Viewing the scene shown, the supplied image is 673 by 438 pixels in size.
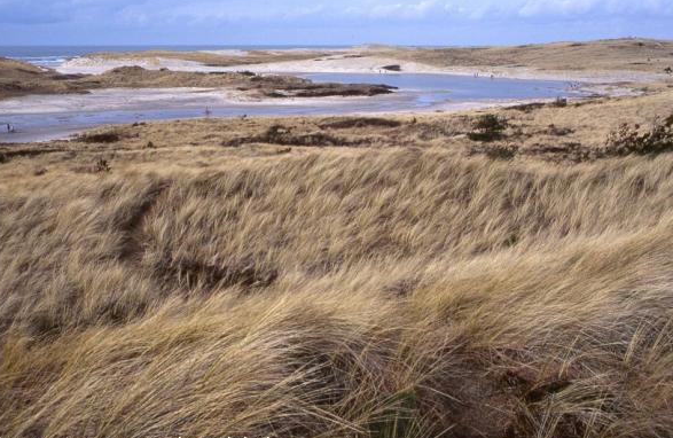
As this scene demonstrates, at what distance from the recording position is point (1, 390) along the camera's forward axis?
2.54 metres

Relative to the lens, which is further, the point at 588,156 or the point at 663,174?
the point at 588,156

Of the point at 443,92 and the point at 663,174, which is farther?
the point at 443,92

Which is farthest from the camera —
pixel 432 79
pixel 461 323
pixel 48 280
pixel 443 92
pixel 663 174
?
pixel 432 79

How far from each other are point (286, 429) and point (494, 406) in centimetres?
104

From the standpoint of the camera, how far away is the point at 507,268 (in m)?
4.44

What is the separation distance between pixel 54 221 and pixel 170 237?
1569 millimetres

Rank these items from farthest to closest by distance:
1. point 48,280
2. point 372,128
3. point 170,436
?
point 372,128
point 48,280
point 170,436

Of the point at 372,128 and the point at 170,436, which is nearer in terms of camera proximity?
the point at 170,436

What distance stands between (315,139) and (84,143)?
8.11m

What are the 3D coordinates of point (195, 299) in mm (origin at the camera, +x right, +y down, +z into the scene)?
(-1208, 692, 4861)

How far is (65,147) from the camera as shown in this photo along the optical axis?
1876 centimetres

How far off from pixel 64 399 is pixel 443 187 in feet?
24.9

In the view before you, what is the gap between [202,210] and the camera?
8.31m

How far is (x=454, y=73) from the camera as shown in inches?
3025

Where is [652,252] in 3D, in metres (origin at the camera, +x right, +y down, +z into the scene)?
(2.62, 0.28, 4.74)

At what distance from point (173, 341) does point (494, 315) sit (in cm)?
183

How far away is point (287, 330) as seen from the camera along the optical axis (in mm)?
2999

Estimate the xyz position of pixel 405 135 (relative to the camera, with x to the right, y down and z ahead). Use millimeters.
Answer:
(2553, -3088, 21173)

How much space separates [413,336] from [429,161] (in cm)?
725

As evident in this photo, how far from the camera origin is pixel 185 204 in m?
8.46

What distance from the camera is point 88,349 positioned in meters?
2.87

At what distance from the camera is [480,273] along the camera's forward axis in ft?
14.5
